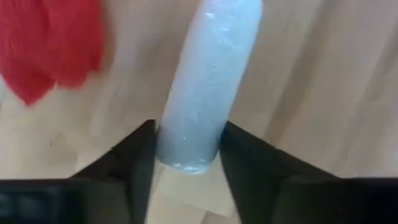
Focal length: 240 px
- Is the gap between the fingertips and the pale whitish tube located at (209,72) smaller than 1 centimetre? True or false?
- False
